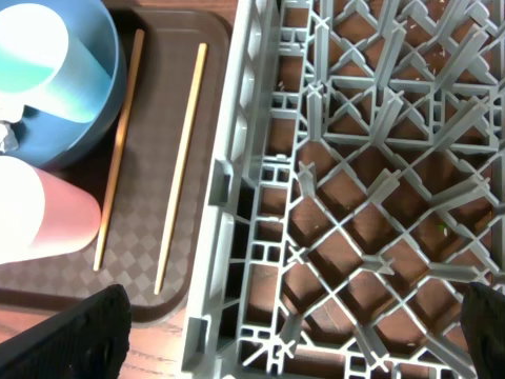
Query: In this frame, does nudging the small pale-blue bowl near (x=56, y=140) right put more distance between it and the gripper?
[A] Yes
[B] No
Result: [B]
Query: Going by the picture alone, is the light-blue cup near (x=35, y=66) up or down from the small pale-blue bowl near (x=56, y=140)? Choose one.
[A] up
[B] down
Result: [A]
Query: Can you tell me whether moving the gripper 110 mm forward would bring its fingertips beyond the light-blue cup near (x=35, y=66)?
[A] Yes
[B] No
Result: [B]
Query: Tell me: does a rightward step of the gripper take it away from the light-blue cup near (x=35, y=66)?
[A] No
[B] Yes
Result: [B]
